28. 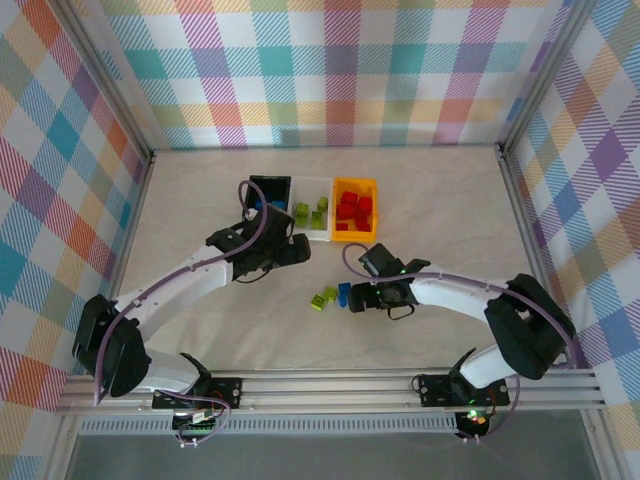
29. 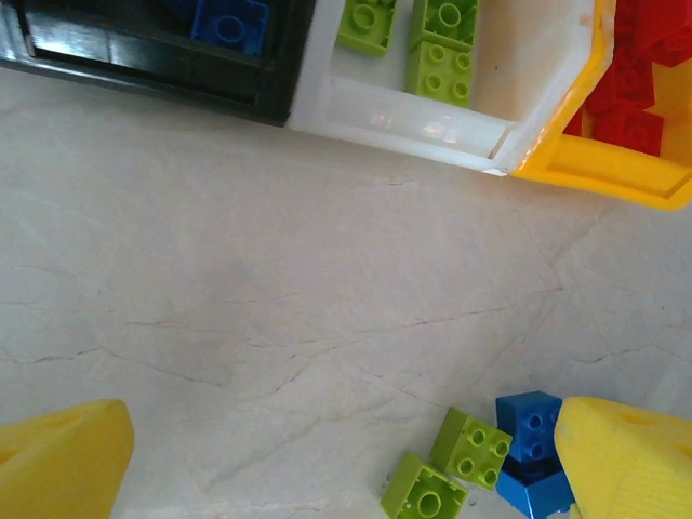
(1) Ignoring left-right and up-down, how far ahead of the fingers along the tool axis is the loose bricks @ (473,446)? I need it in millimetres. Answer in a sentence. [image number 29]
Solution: Counting only the direction the gripper points, the loose bricks @ (473,446) are ahead of the jaw tips by 90 millimeters.
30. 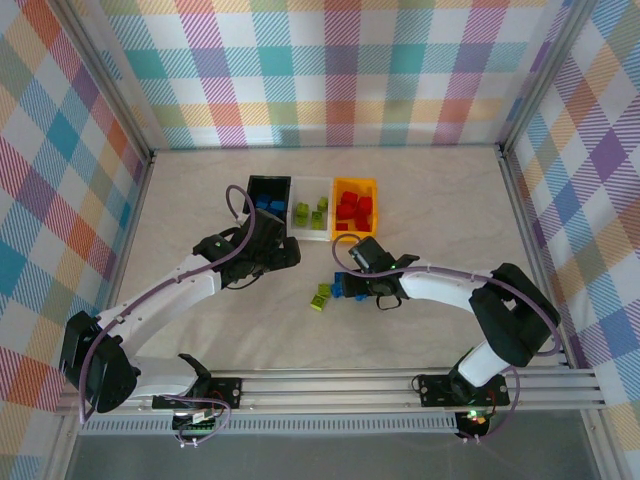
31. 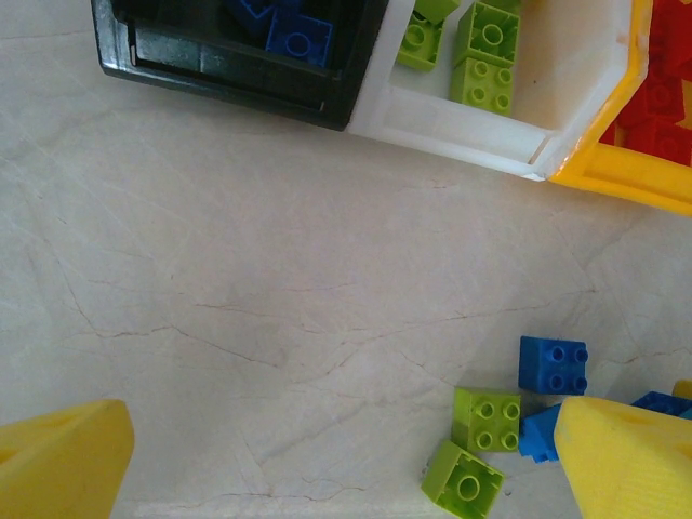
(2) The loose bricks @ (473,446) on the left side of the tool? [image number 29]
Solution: No.
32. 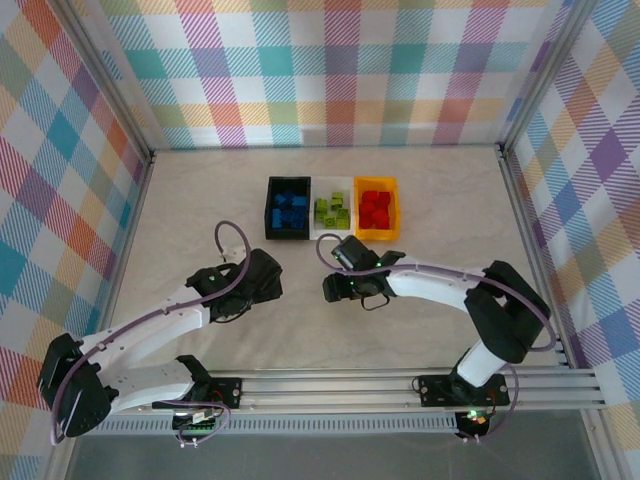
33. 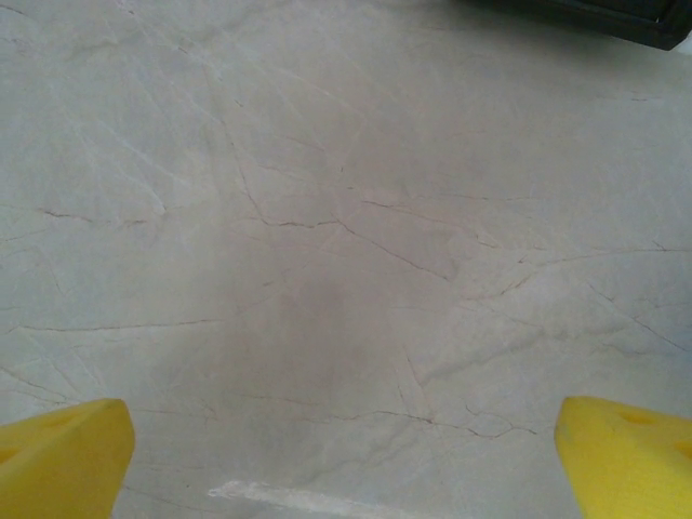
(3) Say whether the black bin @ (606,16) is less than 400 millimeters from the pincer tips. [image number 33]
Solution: Yes.
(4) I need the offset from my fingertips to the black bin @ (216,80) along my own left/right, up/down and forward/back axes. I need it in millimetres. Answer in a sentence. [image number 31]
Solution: My fingers reach the black bin @ (216,80) once I move 59 millimeters to the left, 61 millimeters up and 152 millimeters forward.
